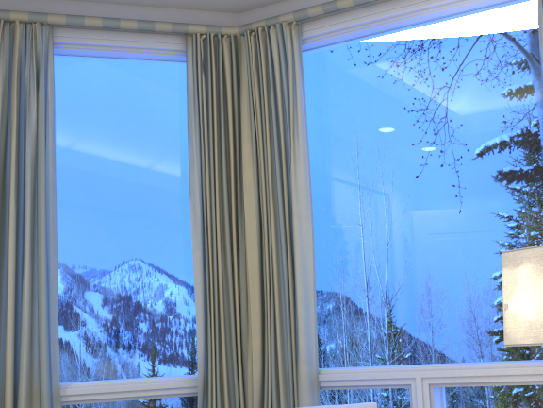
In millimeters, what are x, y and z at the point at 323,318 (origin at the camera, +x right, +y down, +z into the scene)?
(230, 502, 3654)

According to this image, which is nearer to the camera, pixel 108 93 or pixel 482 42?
pixel 482 42

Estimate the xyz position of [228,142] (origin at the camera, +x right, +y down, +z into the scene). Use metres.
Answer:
(-0.19, -0.28, 3.88)

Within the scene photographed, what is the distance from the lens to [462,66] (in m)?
3.43

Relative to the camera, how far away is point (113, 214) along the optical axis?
3.80m

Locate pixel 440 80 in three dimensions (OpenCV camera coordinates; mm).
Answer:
(714, -520, 3478)

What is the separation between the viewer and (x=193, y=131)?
3.84 metres

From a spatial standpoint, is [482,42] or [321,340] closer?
[482,42]

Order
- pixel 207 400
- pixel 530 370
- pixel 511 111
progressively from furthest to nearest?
1. pixel 207 400
2. pixel 511 111
3. pixel 530 370

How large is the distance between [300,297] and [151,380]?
74 centimetres

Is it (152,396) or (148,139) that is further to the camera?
(148,139)

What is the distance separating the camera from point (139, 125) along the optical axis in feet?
12.8

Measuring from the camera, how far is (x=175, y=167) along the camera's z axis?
3.90m

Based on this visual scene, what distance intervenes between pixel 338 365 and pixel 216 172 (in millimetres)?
1020

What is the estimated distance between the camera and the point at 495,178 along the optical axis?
3.29 meters

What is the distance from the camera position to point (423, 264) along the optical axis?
11.2ft

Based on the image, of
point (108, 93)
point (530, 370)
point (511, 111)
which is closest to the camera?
point (530, 370)

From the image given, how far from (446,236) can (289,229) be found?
0.70 meters

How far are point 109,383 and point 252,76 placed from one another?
148 cm

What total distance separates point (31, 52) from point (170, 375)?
1.52 m

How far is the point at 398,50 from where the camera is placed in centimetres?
361

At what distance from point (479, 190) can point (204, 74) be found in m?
1.38

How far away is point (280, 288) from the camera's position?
12.1 feet
